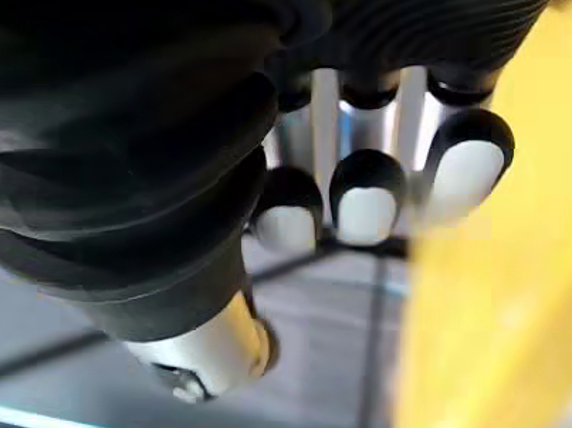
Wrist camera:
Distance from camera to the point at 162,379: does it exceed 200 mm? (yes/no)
no
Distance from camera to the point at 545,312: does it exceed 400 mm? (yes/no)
no
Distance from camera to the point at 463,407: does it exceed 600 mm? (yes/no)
no
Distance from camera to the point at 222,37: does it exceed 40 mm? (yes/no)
yes
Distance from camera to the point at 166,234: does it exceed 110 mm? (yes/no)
no
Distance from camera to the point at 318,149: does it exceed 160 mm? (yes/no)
no
